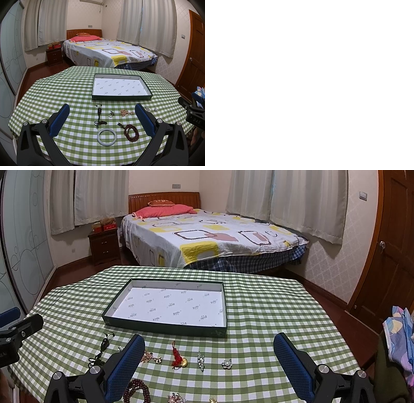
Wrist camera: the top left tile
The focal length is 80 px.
the nightstand located at column 54, row 57–the green checked cloth located at column 57, row 94 distance (inches):
75.9
which nearer the bed located at column 106, row 53 vs the nightstand located at column 54, row 57:
bed
pixel column 128, row 110 depth (inches):
13.1
the green checked cloth located at column 57, row 94 distance from lens (inches):
15.2
pixel column 70, row 104 depth value (inches):
13.4
camera-to-shallow dark green box located at column 121, row 98 distance (inches):
14.5
depth at pixel column 137, row 41 (inches):
66.8
pixel column 100, row 36 camera depth (inches):
106.7
